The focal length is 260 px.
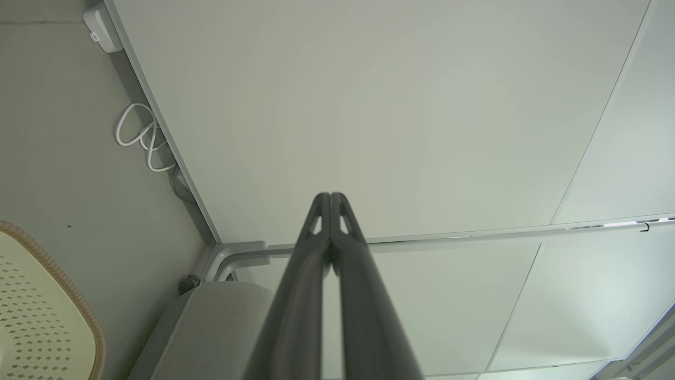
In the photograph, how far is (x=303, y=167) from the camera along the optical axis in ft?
2.494

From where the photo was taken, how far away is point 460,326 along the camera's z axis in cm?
120.9

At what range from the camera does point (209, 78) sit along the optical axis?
622 millimetres

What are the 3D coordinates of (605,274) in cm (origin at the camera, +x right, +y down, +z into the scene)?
(110.1, 38.1, 100.3)

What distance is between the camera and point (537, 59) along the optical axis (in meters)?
0.603

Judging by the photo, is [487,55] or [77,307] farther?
[487,55]

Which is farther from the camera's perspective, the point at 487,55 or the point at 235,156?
the point at 235,156

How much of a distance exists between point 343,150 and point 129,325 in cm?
69.1

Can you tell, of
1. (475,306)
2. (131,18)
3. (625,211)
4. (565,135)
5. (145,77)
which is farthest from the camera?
(475,306)

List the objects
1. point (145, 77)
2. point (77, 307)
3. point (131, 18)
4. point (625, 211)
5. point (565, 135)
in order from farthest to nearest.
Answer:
point (625, 211), point (565, 135), point (145, 77), point (131, 18), point (77, 307)

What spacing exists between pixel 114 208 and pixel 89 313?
313 millimetres

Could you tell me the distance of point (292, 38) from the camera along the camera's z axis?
0.577 meters

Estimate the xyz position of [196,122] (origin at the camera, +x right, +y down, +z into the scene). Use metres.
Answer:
(-0.377, -0.160, 0.681)

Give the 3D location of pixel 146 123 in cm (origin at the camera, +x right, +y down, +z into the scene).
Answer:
(-54.0, -16.5, 71.0)

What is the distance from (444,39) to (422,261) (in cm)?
74.3

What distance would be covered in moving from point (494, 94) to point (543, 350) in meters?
1.531

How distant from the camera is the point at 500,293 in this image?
107.3 centimetres

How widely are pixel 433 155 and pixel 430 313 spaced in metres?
0.792

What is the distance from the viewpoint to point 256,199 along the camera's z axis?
82.3 cm

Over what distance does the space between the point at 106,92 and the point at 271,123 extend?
1.285 feet

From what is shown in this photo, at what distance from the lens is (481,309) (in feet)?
3.710

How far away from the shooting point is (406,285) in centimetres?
104.8

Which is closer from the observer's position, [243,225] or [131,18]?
[131,18]
